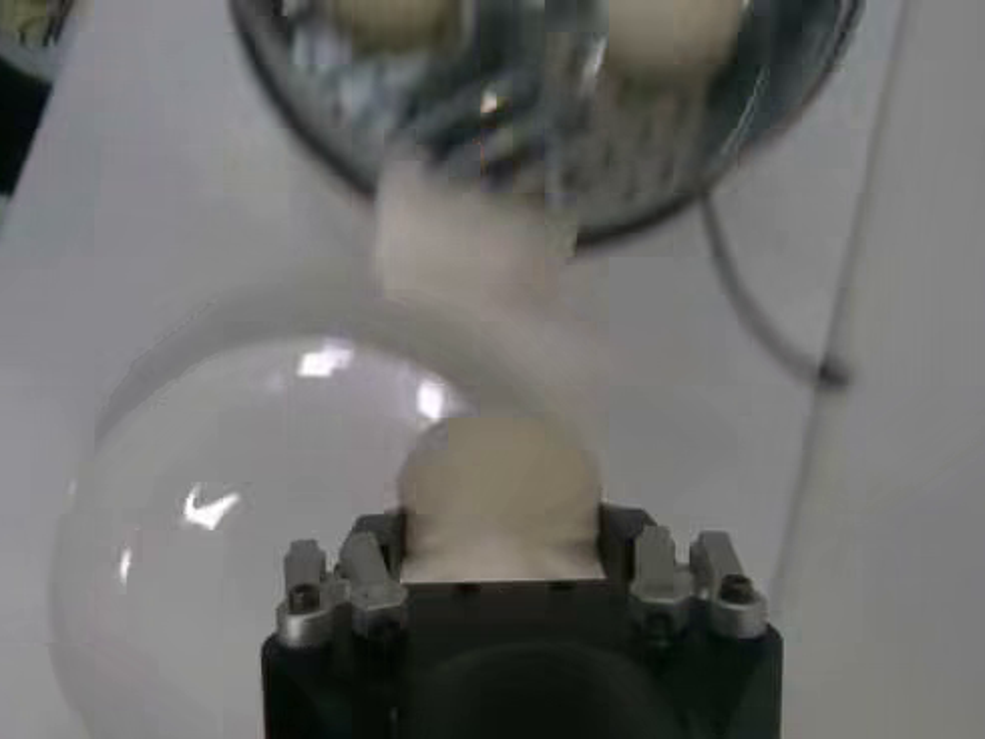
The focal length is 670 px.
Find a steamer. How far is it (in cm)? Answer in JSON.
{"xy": [541, 101], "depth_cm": 34.4}
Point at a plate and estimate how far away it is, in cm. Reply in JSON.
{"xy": [222, 543], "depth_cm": 44.0}
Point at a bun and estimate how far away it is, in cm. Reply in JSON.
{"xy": [499, 497], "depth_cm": 21.7}
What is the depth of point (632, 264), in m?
0.502
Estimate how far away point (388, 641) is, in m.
0.150
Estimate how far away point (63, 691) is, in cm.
41.1
